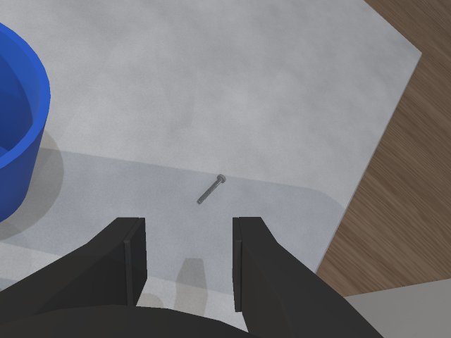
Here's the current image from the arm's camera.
so is the point at <285, 179> left of the tool tip or what Answer: Nope
Find the gripper-frame vertical offset from the pointing axis to the point at <86, 38>. (in cm) Round it. Answer: 9 centimeters up
what's the side-to-side gap from the fingers to the point at <18, 249>
(in cm) Round it. Answer: 8 centimeters to the left
Given the gripper's current pointing direction, how far ahead of the fingertips is the bolt? (in cm) Round it. Answer: 10 centimeters
